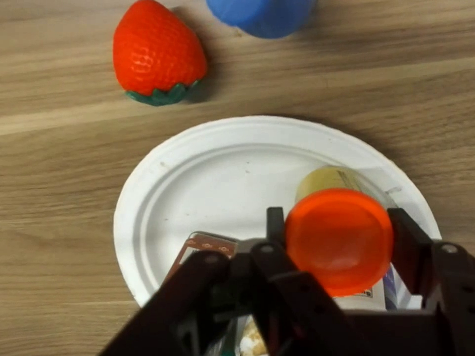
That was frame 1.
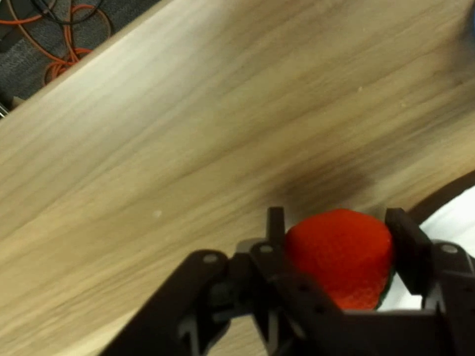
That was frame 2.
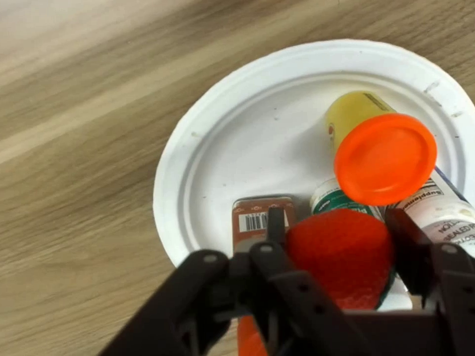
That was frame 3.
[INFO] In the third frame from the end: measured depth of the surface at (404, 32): 7 inches
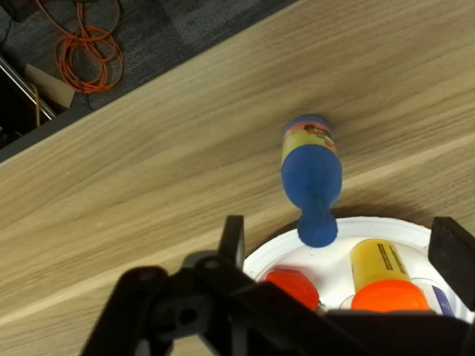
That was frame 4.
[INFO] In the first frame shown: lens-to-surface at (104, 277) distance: 12 inches
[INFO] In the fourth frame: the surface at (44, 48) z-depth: 53 inches
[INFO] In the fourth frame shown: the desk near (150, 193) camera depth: 11 inches
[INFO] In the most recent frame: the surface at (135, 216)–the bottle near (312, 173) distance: 7 inches
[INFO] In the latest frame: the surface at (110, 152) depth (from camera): 11 inches
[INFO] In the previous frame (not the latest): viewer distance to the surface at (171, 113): 9 inches
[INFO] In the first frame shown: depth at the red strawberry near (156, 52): 7 inches
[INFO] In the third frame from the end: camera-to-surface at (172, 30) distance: 6 inches
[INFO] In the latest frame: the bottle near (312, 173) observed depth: 7 inches
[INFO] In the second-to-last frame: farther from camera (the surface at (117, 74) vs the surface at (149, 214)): the surface at (149, 214)
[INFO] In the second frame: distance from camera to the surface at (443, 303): 3 inches
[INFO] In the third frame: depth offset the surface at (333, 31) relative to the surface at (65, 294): -4 inches
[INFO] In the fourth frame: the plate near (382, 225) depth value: 10 inches
